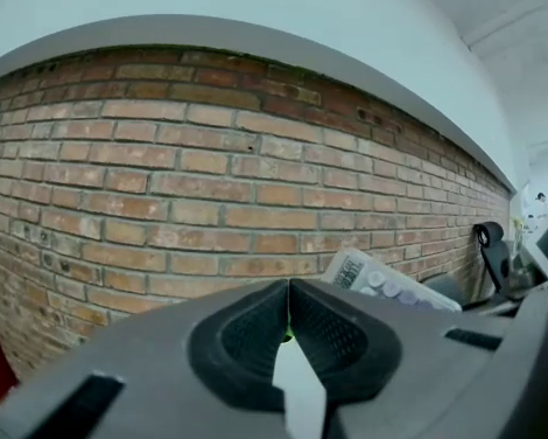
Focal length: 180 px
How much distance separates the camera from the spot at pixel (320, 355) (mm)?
About 77 millimeters.

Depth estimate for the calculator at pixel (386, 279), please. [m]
About 0.157 meters.

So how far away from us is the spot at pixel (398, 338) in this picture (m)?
About 0.047 meters.

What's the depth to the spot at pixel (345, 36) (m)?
About 0.277 meters.

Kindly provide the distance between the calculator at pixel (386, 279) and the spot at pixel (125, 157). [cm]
About 51.7 centimeters.

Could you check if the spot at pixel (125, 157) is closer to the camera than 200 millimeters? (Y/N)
N.

